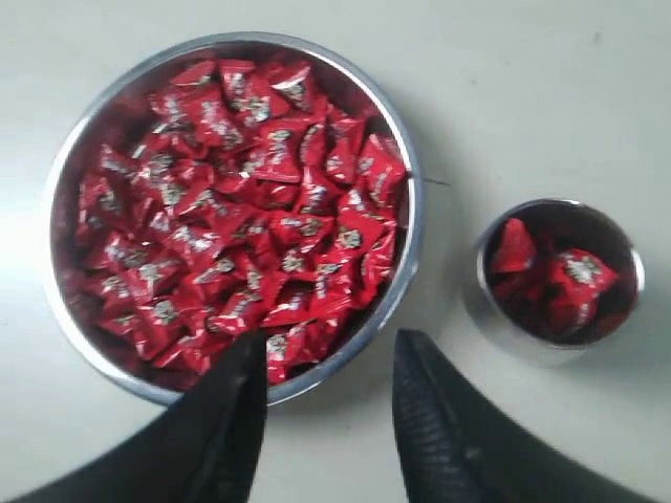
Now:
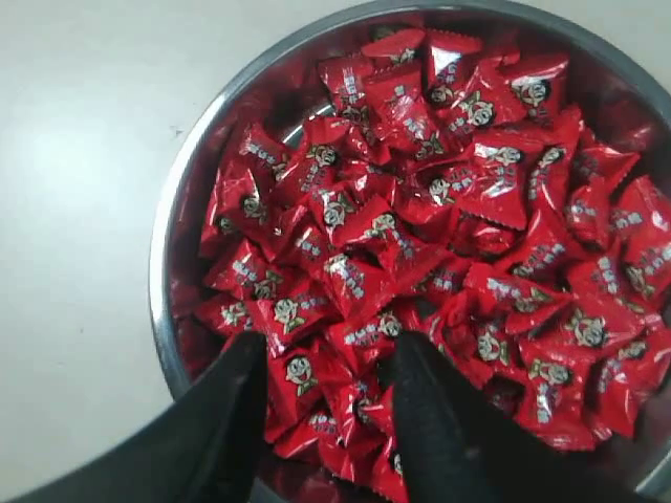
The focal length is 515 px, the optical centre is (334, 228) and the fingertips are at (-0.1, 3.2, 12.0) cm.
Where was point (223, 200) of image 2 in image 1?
[88, 203]
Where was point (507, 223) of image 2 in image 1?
[289, 180]
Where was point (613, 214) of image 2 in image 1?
[358, 161]
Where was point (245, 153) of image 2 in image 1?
[102, 168]
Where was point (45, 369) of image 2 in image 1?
out of view
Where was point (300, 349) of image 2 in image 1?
[164, 295]
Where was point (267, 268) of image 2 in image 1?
[132, 246]
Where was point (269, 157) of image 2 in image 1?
[122, 169]
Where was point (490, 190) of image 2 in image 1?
[273, 160]
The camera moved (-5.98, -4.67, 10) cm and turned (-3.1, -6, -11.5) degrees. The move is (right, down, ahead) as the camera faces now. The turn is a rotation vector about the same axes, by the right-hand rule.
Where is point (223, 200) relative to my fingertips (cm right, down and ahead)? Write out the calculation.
In image 1: (88, 203)
Lens distortion: small
Corrected for the turn = (88, 203) rotated by (3.1, 6, 11.5) degrees = (162, 135)
Shift in y = 135 - 200 = -65 px
Pixels from centre = 135 - 228 = -93 px
Depth = (focal length × move down - pixels from centre × move ahead) / shift = (515 × (-4.67) - (-93) × 10) / (-65) = (-2405.05 - (-930)) / (-65) = -1475.05 / (-65) = 22.7 cm
Right of the camera = (x - centre x) × depth / focal length = (223 - 334) × 22.7 / 515 = -4.9 cm
Down from the camera = (y - centre y) × depth / focal length = (200 - 228) × 22.7 / 515 = -1.2 cm
Offset = (right, down, depth) - fingertips = (-4.9, -1.2, 22.7) - (-0.1, 3.2, 12.0) = (-4.8, -4.4, 10.7) cm
Between the fingers? no
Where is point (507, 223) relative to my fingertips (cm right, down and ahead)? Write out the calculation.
In image 1: (289, 180)
Lens distortion: small
Corrected for the turn = (289, 180) rotated by (3.1, 6, 11.5) degrees = (356, 149)
Shift in x = 356 - 507 = -151 px
Pixels from centre = 356 - 334 = 22 px
Depth = (focal length × move right - pixels from centre × move ahead) / shift = (515 × (-5.98) - 22 × 10) / (-151) = (-3079.7 - 220) / (-151) = -3299.7 / (-151) = 21.9 cm
Right of the camera = (x - centre x) × depth / focal length = (507 - 334) × 21.9 / 515 = 7.4 cm
Down from the camera = (y - centre y) × depth / focal length = (223 - 228) × 21.9 / 515 = -0.2 cm
Offset = (right, down, depth) - fingertips = (7.4, -0.2, 21.9) - (-0.1, 3.2, 12.0) = (7.5, -3.4, 9.9) cm
Between the fingers? no
